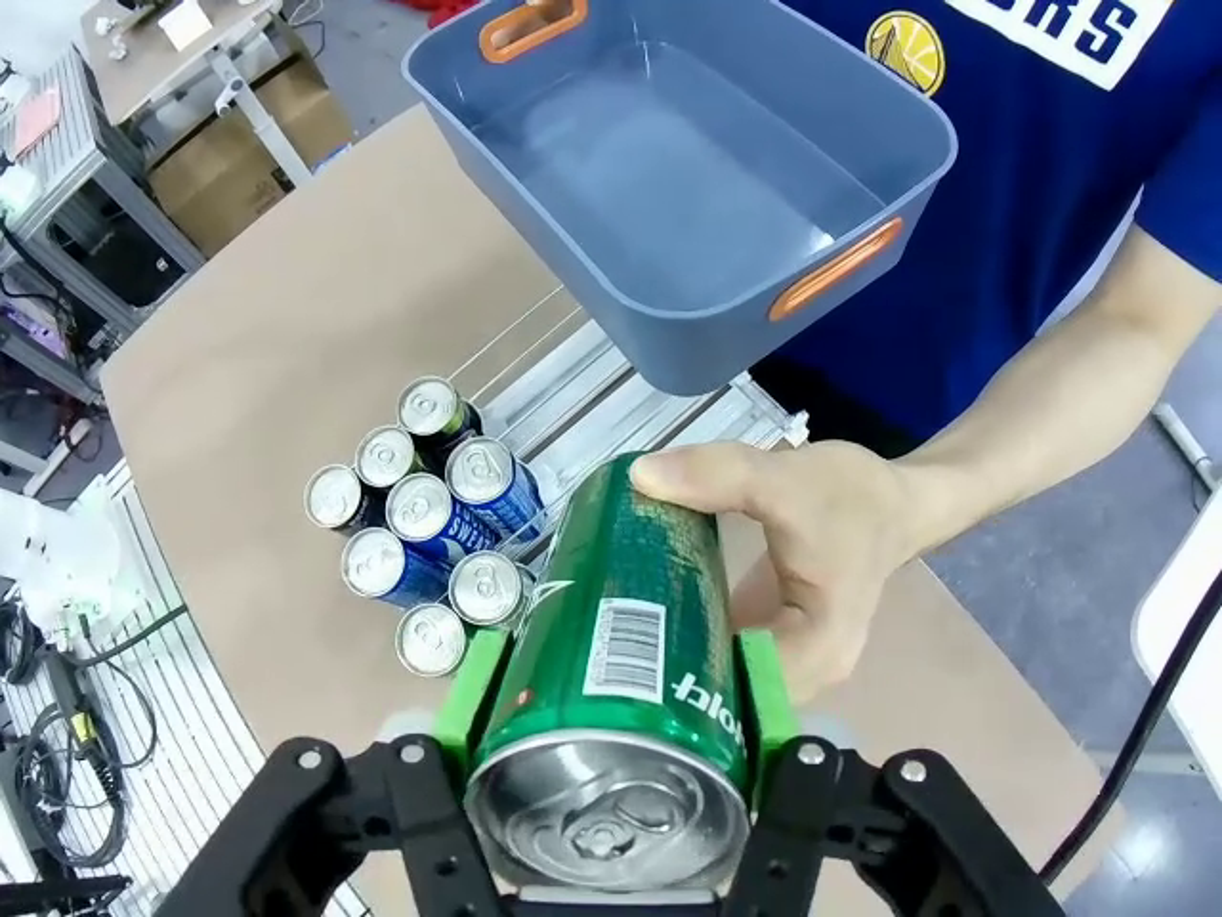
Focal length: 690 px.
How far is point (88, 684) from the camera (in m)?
0.751
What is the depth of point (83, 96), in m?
1.288
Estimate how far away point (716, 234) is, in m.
0.381
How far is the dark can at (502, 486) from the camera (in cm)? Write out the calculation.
Actual size ≈ 5.0 cm
Edge pixels: (476, 512), (524, 465)
Apparent size = sqrt((524 - 476)^2 + (512 - 465)^2) = 67 px
Distance = focal length * actual size / apparent size = 690 * 5.0 / 67 = 51.5 cm
